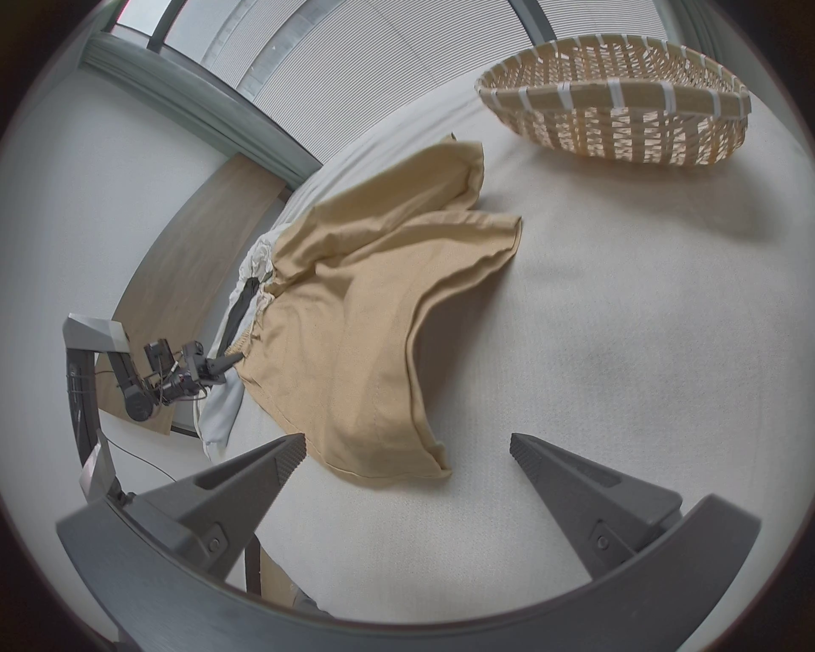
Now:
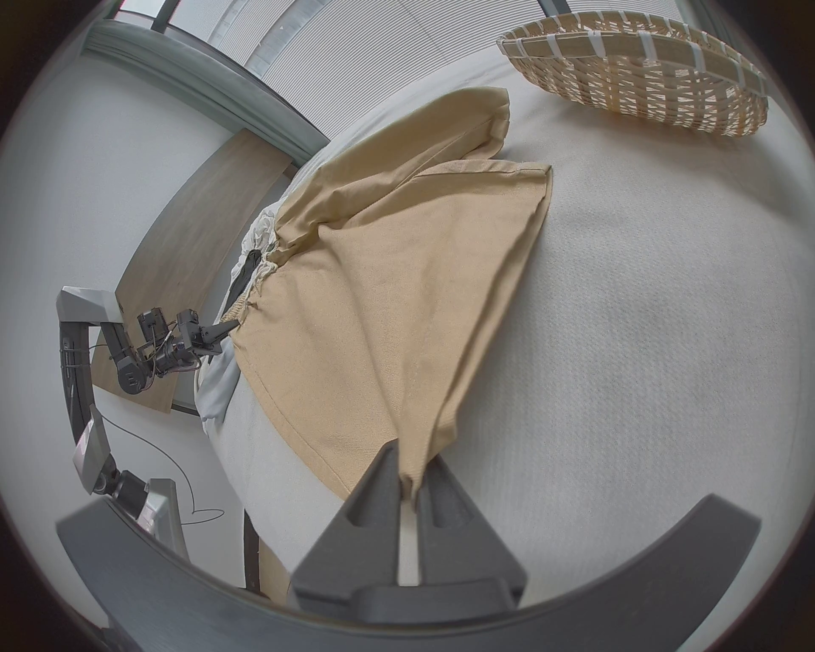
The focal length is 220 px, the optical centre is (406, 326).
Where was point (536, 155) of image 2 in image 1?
[508, 204]
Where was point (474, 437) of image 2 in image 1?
[452, 460]
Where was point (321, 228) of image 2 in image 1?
[318, 266]
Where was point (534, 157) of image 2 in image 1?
[506, 206]
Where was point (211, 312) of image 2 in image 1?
[209, 334]
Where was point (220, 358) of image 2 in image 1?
[222, 386]
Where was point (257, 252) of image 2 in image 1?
[255, 280]
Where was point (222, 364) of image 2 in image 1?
[224, 391]
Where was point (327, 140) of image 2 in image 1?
[320, 164]
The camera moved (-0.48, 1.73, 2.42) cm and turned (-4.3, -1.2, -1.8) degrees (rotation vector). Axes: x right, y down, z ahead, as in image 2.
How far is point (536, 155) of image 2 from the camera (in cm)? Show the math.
Match in image 1: (508, 204)
Lens distortion: too large to triangulate
Depth by eye ≈ 12.0 cm
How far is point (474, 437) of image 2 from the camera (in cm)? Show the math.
Match in image 1: (452, 460)
Lens distortion: too large to triangulate
Depth by eye ≈ 9.1 cm
